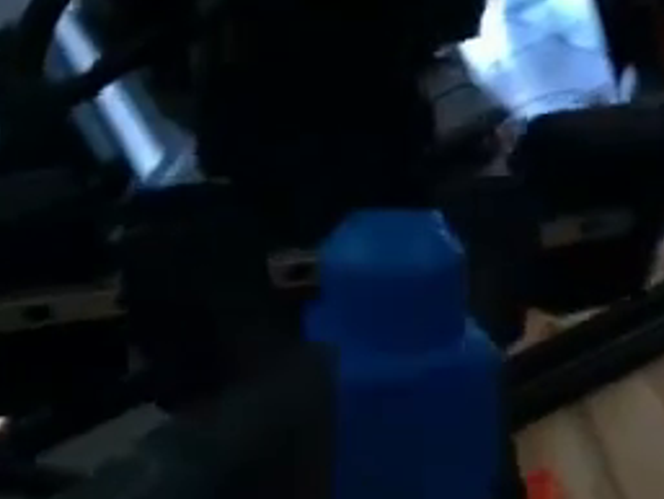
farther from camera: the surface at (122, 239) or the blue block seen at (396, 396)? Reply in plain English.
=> The surface at (122, 239) is more distant.
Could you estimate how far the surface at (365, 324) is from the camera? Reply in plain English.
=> It's 14.6 cm away.
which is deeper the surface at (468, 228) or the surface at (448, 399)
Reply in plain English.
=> the surface at (468, 228)
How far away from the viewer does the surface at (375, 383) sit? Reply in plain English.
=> The camera is 14.2 cm from the surface at (375, 383).
